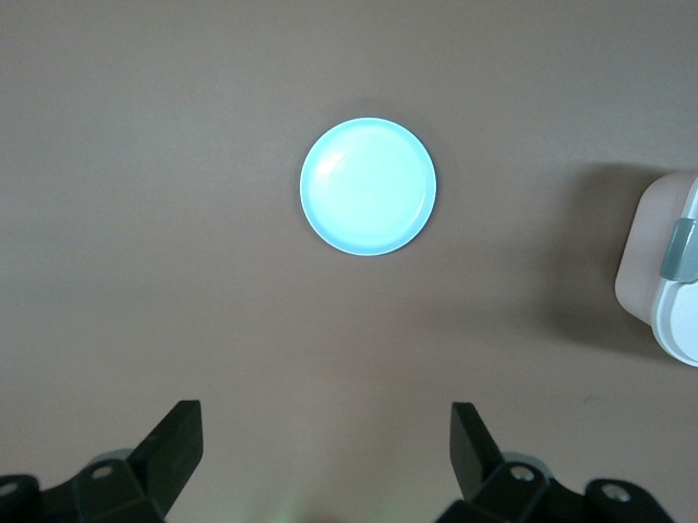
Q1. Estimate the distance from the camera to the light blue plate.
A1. 59.1cm.

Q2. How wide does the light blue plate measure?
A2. 18.7cm.

